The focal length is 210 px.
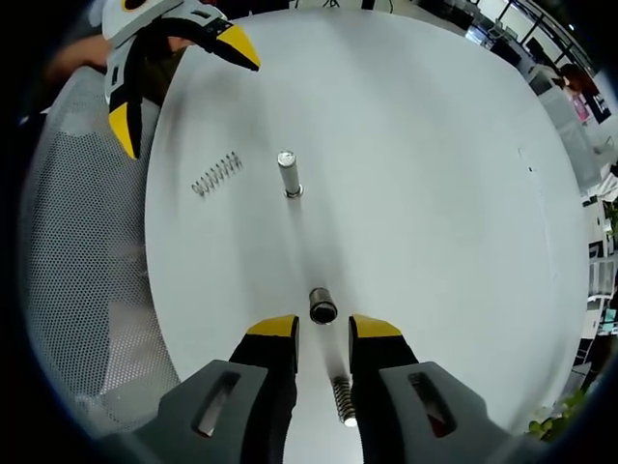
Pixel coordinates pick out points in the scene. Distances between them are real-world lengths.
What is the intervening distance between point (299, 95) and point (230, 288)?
0.214m

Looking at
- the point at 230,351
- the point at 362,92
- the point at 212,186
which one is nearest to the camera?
the point at 230,351

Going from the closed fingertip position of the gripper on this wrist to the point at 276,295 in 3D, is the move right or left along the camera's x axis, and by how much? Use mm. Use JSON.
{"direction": "left", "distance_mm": 37}

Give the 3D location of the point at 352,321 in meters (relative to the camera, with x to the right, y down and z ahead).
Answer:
(0.019, 0.048, 0.097)

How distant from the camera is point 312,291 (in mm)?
161

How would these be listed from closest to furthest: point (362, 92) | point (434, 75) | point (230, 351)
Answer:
point (230, 351), point (362, 92), point (434, 75)

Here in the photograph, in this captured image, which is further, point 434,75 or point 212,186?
point 434,75

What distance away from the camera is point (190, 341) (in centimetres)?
14.6

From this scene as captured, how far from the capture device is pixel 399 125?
0.196 m

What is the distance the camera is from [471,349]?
15.2 centimetres

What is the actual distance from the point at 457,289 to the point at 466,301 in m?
0.022

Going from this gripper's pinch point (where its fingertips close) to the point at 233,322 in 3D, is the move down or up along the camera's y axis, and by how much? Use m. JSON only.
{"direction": "down", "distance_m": 0.020}

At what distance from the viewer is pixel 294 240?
0.554ft

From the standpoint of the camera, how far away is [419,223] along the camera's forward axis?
176 millimetres

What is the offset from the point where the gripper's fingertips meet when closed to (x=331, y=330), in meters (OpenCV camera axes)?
(0.008, 0.023, 0.030)

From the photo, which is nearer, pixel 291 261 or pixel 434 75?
pixel 291 261

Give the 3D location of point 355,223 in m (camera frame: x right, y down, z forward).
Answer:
(0.033, -0.004, 0.173)

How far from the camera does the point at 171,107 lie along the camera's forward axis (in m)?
0.195

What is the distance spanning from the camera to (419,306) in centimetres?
16.1

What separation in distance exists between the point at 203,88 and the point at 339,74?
0.608ft

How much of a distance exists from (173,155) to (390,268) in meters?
0.256

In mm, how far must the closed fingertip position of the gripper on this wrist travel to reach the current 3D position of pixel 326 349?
49

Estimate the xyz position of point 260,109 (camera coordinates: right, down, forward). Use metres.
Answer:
(-0.062, -0.130, 0.193)

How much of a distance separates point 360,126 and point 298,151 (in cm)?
7.2

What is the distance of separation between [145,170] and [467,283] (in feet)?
1.280

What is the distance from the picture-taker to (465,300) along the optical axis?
163mm

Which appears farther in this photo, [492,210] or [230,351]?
[492,210]
